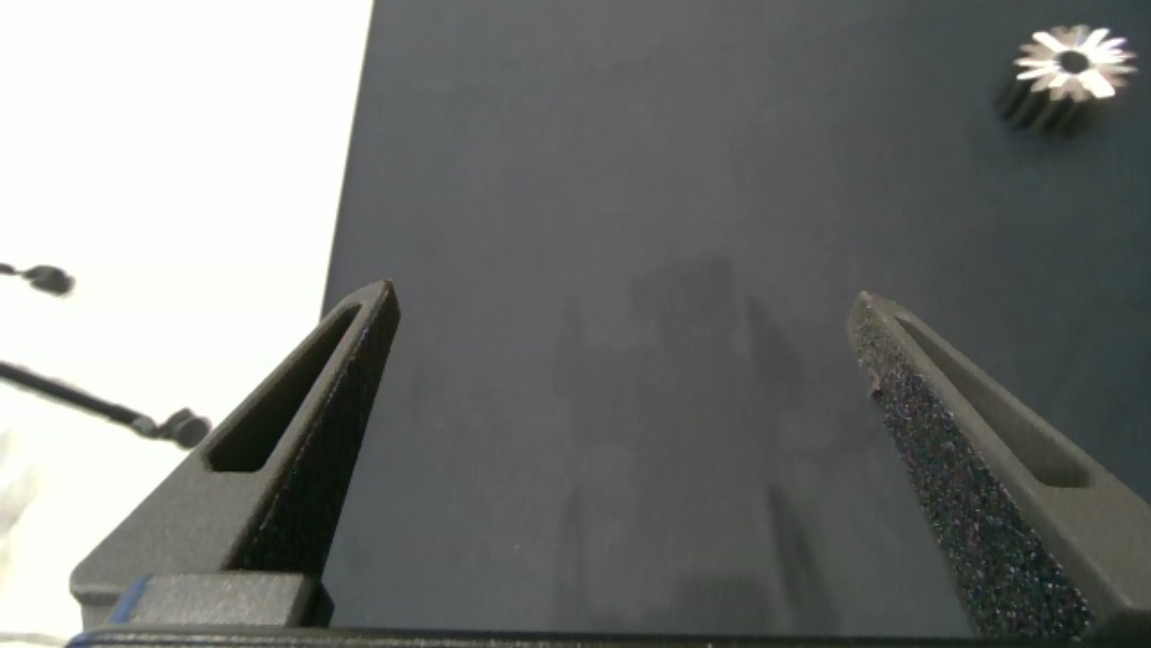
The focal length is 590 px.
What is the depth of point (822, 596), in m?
0.274
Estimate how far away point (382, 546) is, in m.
0.328
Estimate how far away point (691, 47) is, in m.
0.410
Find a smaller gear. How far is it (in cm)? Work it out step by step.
Location: (1072, 65)
Edges: (1029, 43), (1096, 109)
Apparent size = √((1096 - 1029)² + (109 - 43)²) = 94 px
Physical size ≈ 5.0 cm
Depth = focal length · physical size / apparent size = 590 · 5.0 / 94 = 31.4 cm
